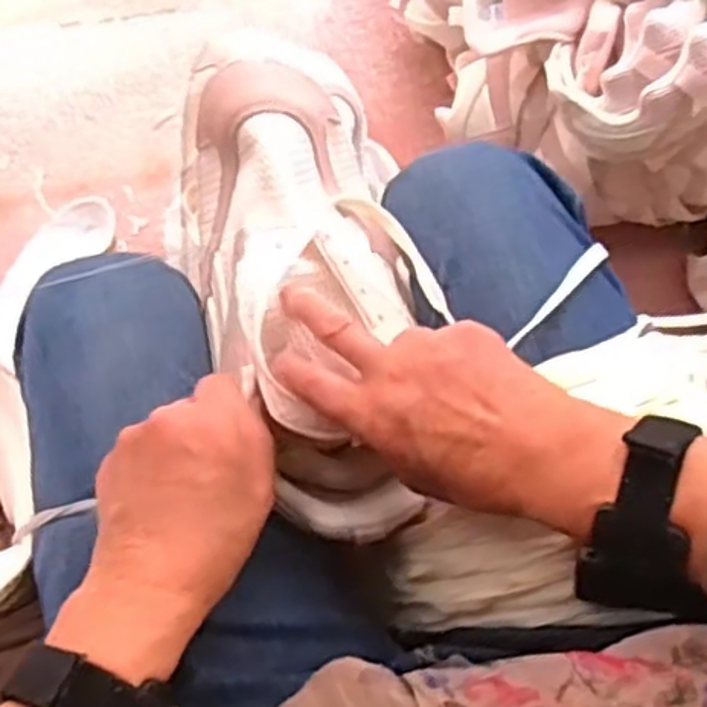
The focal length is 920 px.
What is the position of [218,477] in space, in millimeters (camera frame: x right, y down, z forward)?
(-54, 50, 376)

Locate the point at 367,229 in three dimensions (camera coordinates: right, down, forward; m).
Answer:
(0.008, -0.068, 0.499)

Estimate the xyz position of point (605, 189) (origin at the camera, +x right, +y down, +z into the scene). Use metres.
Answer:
(0.222, -0.144, 0.804)

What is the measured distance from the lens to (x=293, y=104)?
0.456 m

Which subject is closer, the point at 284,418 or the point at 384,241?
the point at 284,418

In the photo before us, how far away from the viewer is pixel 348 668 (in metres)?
0.340

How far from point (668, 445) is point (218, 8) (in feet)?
2.513

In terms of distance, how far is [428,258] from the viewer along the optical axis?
488mm

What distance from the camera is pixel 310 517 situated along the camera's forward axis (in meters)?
0.468

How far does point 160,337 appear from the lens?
18.36 inches

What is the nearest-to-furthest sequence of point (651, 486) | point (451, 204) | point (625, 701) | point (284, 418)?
1. point (625, 701)
2. point (651, 486)
3. point (284, 418)
4. point (451, 204)

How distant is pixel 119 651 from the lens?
0.343m

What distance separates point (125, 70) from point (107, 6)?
0.257 ft

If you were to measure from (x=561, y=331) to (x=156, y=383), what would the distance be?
0.662 ft

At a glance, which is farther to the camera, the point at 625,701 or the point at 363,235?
the point at 363,235

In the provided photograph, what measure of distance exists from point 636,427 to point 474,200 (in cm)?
17.5

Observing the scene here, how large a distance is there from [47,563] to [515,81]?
55.4 centimetres

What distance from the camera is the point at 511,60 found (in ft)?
2.582

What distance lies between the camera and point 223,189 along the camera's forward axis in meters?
0.486

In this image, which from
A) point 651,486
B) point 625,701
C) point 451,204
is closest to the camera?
point 625,701

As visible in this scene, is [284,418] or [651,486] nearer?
[651,486]

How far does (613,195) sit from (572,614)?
474 mm

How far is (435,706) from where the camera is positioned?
31.0cm
